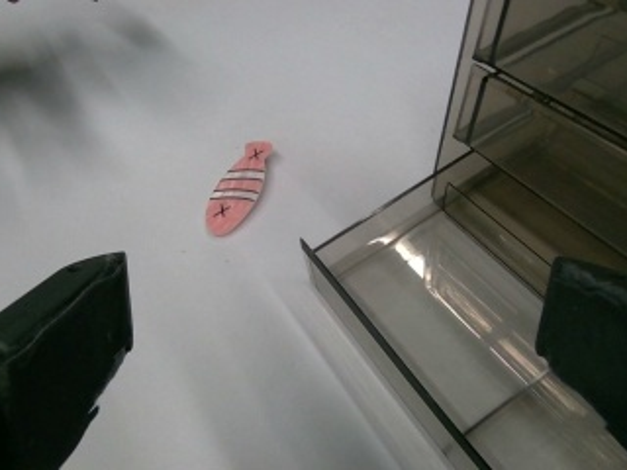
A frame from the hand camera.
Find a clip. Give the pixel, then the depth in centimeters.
<236, 190>, 20.7 cm

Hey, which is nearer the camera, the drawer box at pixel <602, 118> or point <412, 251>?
the drawer box at pixel <602, 118>

